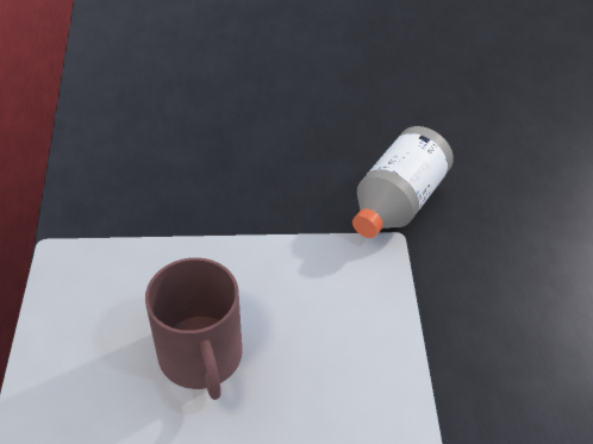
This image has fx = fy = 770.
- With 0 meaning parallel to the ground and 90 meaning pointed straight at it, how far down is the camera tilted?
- Roughly 49 degrees
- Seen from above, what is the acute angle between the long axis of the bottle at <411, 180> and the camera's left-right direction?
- Roughly 57 degrees
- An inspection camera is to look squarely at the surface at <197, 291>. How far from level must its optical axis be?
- Roughly 0 degrees
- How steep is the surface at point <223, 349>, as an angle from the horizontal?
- Roughly 90 degrees
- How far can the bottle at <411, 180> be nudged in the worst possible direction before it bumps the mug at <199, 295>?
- Roughly 16.9 cm
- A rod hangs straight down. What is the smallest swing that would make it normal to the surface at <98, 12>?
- Roughly 0 degrees
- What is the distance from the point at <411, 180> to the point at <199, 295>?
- Roughly 26.0 cm
